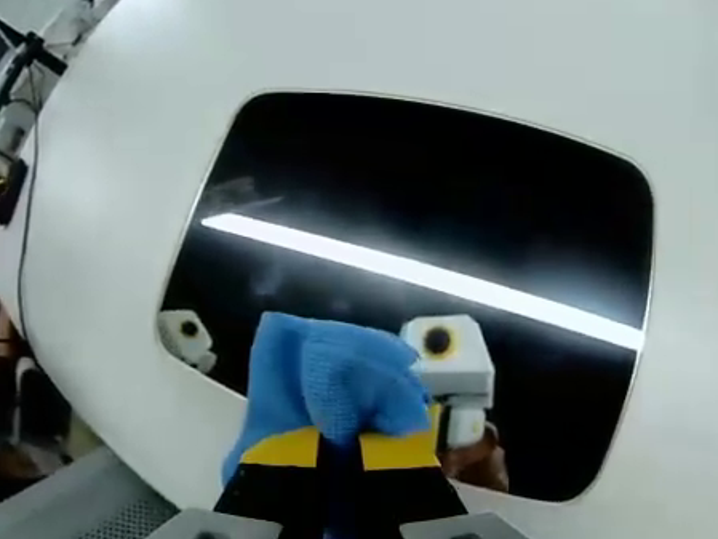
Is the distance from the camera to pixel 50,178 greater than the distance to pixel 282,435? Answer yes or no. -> Yes
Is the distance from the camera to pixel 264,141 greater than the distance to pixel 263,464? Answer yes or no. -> Yes
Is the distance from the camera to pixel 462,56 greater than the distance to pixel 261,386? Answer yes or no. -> Yes
